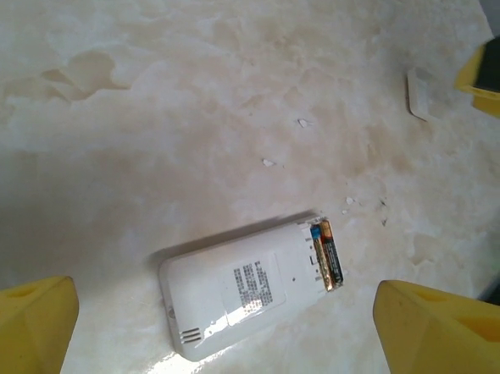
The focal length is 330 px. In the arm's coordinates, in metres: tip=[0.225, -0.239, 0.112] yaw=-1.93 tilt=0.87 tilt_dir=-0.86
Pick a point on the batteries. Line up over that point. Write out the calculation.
Batteries: pixel (329, 255)
Where the gripper would land: (132, 282)
Offset right in the image ≈ 0.128 m
Offset up in the image ≈ 0.017 m
Image right, in the arm's axes = (cos(yaw), sin(yaw)) = (cos(-1.93), sin(-1.93)) = (-0.352, -0.936)
Image up, in the arm's axes = (-sin(yaw), cos(yaw)) = (0.936, -0.352)
Move = offset right × image right + offset up × image up = 0.128 × (-0.352, -0.936) + 0.017 × (0.936, -0.352) = (-0.029, -0.126) m
Target = tip + move = (0.225, -0.239) + (-0.029, -0.126) = (0.196, -0.365) m
Distance to move = √((-0.029)² + (-0.126)²) = 0.129 m
Lined up before the move (within 0.02 m)? 0.129 ≥ 0.02, so no
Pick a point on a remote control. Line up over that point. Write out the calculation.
Remote control: pixel (241, 297)
Where the gripper would land: (132, 282)
Offset right in the image ≈ 0.056 m
Offset up in the image ≈ -0.008 m
Image right, in the arm's axes = (cos(yaw), sin(yaw)) = (cos(-1.93), sin(-1.93)) = (-0.352, -0.936)
Image up, in the arm's axes = (-sin(yaw), cos(yaw)) = (0.936, -0.352)
Move = offset right × image right + offset up × image up = 0.056 × (-0.352, -0.936) + (-0.008) × (0.936, -0.352) = (-0.027, -0.050) m
Target = tip + move = (0.225, -0.239) + (-0.027, -0.050) = (0.198, -0.289) m
Distance to move = √((-0.027)² + (-0.050)²) = 0.057 m
Lined up before the move (within 0.02 m)? 0.057 ≥ 0.02, so no
